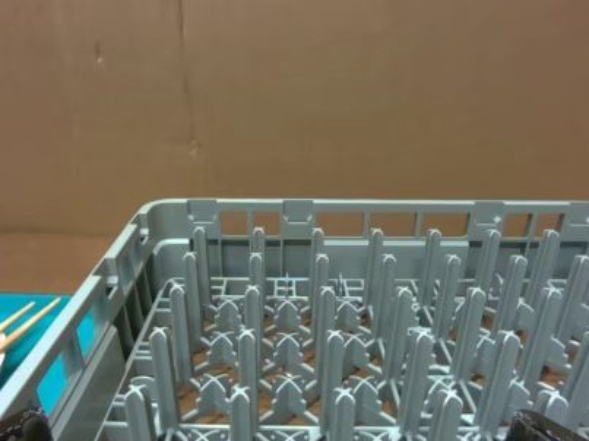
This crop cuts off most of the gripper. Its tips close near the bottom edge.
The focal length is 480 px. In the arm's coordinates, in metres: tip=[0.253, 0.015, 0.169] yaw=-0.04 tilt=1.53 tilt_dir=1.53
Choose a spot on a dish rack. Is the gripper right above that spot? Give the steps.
Dish rack: at (418, 336)
Where the gripper would land: below the picture
Error right in the picture ≈ 0.083 m
Error up in the picture ≈ 0.159 m
Picture right, in the arm's axes = (cos(yaw), sin(yaw)) = (cos(-0.04), sin(-0.04)) = (0.999, -0.040)
Picture up, in the arm's axes = (-sin(yaw), cos(yaw)) = (0.040, 0.999)
Move = error right × picture right + error up × picture up = 0.083 × (0.999, -0.040) + 0.159 × (0.040, 0.999) = (0.089, 0.156) m
New position = tip + move = (0.253, 0.015) + (0.089, 0.156) = (0.342, 0.171) m
Length of the move = √(0.089² + 0.156²) = 0.180 m
Lined up (within 0.02 m)? 0.180 ≥ 0.02, so no
